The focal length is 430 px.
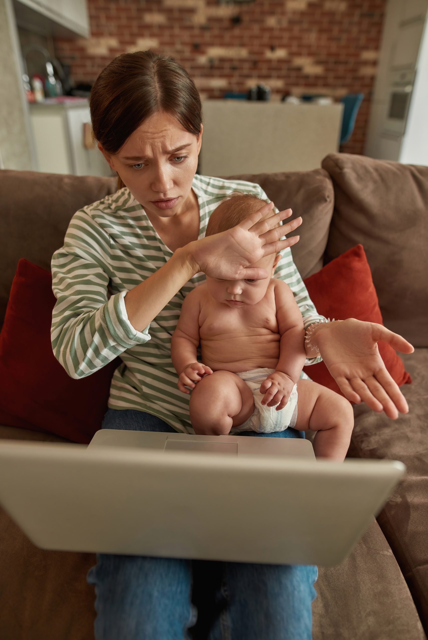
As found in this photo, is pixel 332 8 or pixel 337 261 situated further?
pixel 332 8

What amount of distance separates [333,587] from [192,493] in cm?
52

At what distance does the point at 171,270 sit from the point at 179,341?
0.74ft

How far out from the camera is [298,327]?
3.28 feet

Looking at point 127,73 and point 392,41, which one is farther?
point 392,41

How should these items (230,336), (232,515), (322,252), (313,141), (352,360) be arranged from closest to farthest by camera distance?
1. (232,515)
2. (352,360)
3. (230,336)
4. (322,252)
5. (313,141)

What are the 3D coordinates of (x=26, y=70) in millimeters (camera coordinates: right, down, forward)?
(-1912, -2553, 4410)

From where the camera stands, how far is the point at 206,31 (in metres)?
5.03

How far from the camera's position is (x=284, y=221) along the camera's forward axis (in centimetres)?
148

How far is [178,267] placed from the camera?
0.84m

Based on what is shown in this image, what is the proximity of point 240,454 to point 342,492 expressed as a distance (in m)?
0.22

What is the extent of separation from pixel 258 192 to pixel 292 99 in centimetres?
420

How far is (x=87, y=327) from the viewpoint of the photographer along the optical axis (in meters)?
0.86

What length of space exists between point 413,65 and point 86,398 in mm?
5012

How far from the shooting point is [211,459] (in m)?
0.47

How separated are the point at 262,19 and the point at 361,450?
212 inches

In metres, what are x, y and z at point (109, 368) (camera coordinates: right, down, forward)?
(-0.30, 0.14, 1.22)

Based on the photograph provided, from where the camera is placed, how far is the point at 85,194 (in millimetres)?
1339

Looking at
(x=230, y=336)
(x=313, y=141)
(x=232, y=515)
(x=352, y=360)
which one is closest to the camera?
(x=232, y=515)

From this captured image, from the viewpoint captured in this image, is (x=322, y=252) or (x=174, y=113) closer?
(x=174, y=113)

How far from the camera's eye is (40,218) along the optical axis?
132 cm

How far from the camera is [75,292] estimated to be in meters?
0.95

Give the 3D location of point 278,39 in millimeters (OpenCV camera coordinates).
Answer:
(759, -3308, 5086)
